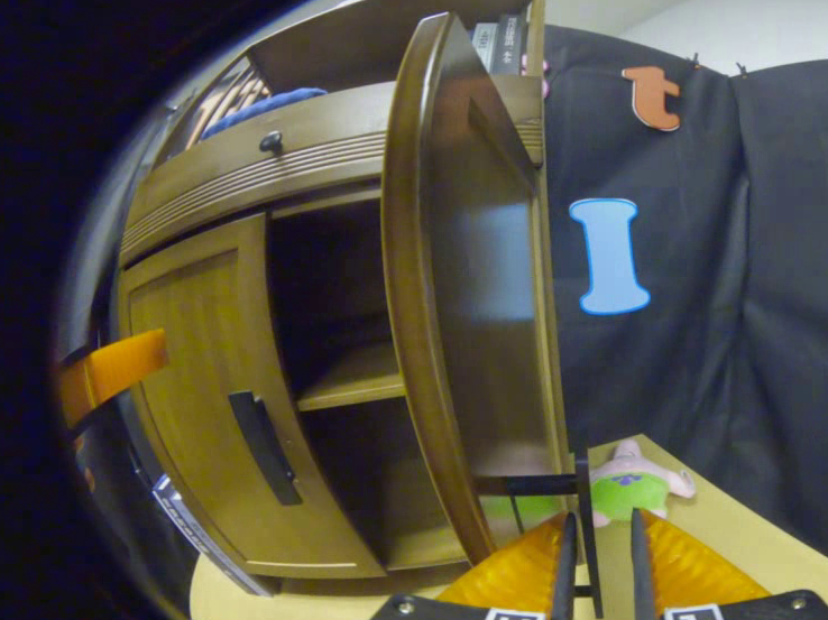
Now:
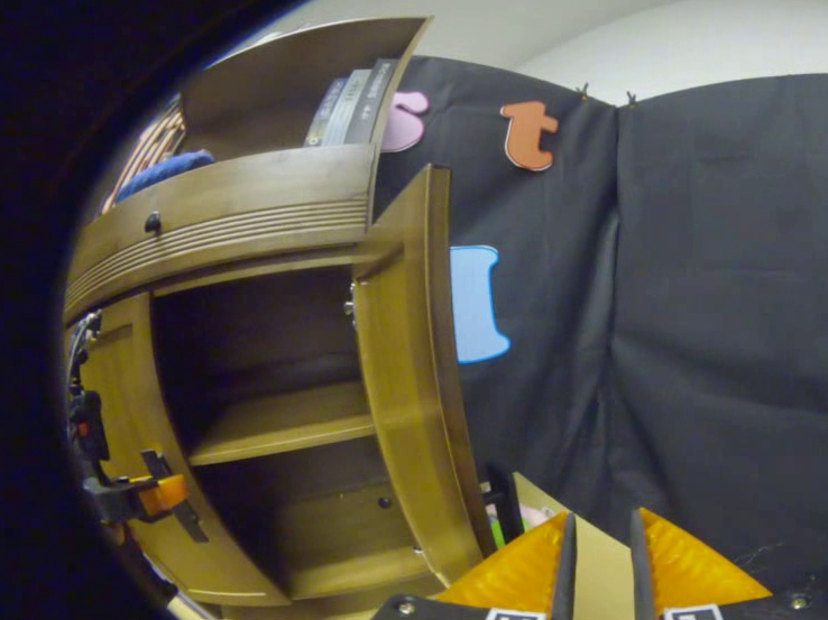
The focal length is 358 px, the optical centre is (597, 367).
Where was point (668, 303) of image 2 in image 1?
[805, 267]
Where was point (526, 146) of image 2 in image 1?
[653, 107]
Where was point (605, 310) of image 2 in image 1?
[738, 272]
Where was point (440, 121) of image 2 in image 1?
[563, 81]
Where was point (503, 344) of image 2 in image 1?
[643, 298]
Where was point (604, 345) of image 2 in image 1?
[737, 306]
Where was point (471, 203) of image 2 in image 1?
[607, 158]
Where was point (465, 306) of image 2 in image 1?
[602, 256]
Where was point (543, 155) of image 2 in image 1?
[670, 116]
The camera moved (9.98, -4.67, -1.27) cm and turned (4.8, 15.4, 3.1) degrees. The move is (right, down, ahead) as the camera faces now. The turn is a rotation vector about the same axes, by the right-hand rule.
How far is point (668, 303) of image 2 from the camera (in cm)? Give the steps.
Same point in image 1: (805, 267)
Lens distortion: too large to triangulate
Depth ≈ 89.5 cm
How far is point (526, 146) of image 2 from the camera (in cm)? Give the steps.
Same point in image 1: (653, 107)
Lens distortion: too large to triangulate
Depth ≈ 80.0 cm
